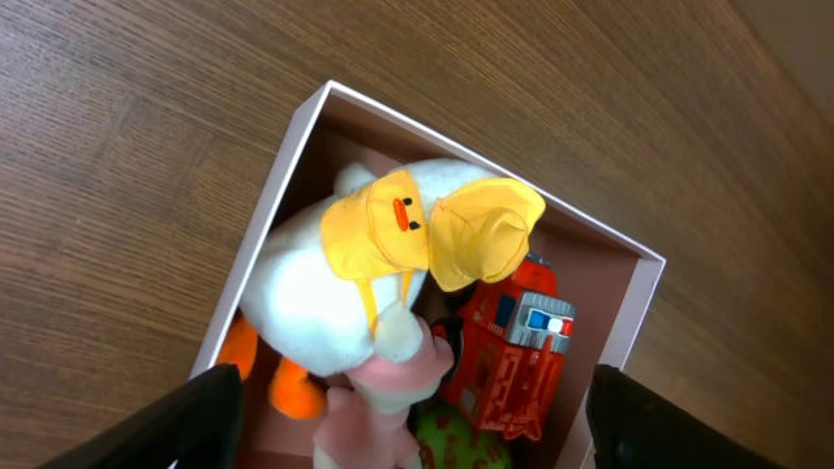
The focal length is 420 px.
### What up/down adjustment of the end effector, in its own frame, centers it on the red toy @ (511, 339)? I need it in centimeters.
down: 7.0 centimeters

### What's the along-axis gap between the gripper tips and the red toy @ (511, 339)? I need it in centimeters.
10.0 centimeters

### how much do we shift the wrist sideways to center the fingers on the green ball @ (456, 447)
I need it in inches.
right: 0.8 inches

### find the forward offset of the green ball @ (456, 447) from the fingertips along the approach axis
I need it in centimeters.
8.1 centimeters

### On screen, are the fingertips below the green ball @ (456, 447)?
no

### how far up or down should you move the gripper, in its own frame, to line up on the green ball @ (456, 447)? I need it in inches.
down: 5.0 inches

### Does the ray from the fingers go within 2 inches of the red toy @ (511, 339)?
no

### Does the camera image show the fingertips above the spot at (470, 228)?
no

